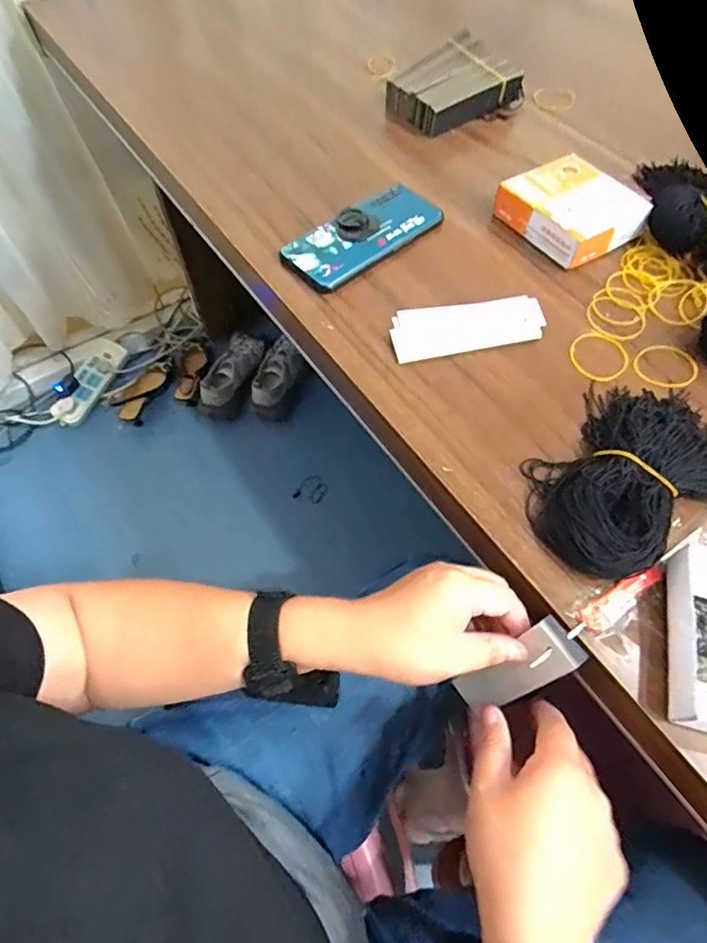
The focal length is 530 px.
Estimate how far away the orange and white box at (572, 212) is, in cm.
51.0
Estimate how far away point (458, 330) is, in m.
0.451
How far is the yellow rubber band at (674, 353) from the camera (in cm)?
43.2
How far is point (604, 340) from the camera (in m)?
0.437
